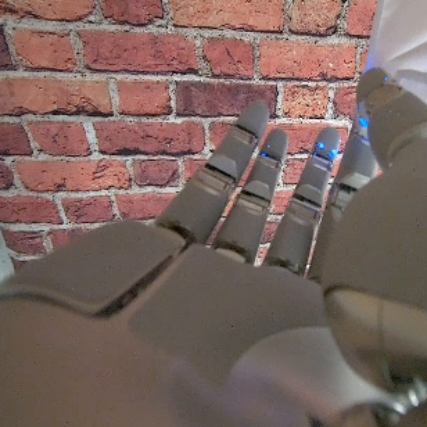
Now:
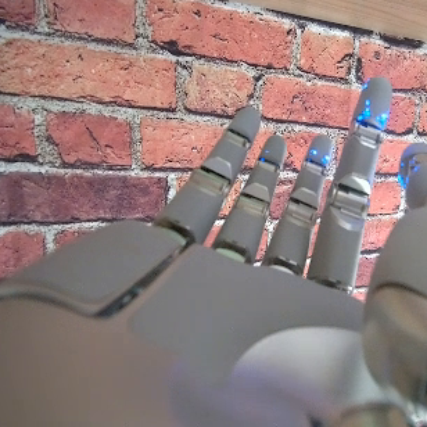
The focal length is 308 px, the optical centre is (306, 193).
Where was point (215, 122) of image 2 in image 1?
[311, 40]
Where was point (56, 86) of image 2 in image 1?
[207, 18]
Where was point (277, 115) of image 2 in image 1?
[359, 32]
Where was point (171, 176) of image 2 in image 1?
[279, 84]
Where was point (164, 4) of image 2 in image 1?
out of view
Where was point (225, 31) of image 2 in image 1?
out of view
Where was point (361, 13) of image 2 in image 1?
out of view
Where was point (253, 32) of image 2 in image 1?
out of view
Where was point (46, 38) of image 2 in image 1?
out of view
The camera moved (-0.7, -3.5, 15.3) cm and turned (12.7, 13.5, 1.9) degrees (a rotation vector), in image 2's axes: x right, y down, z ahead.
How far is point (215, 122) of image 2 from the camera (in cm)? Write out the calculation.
Match in image 1: (311, 40)
Lens distortion: small, but non-square pixels can throw off triangulation
Depth ≈ 42.3 cm
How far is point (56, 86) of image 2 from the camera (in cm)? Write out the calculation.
Match in image 1: (207, 18)
Lens distortion: small, but non-square pixels can throw off triangulation
Depth ≈ 35.3 cm
